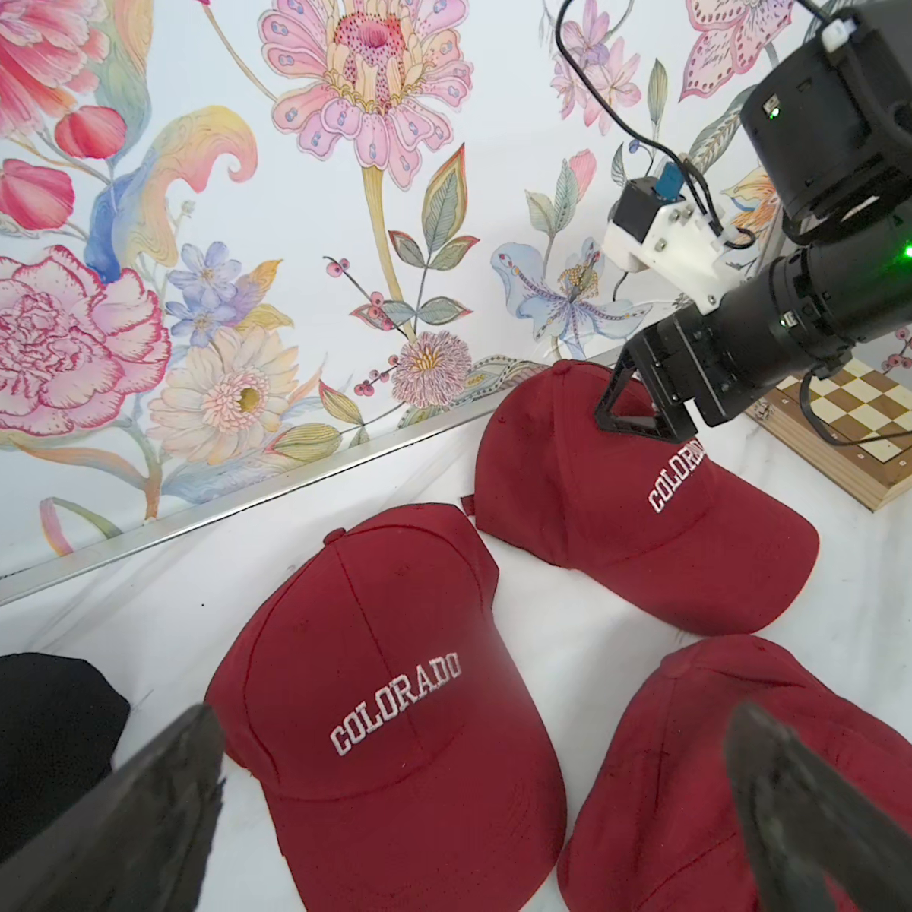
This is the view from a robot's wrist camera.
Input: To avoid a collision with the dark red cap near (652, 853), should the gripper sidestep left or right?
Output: left
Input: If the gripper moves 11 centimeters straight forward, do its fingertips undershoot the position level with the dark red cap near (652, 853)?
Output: no
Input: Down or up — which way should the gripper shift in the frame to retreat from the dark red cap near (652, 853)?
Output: up
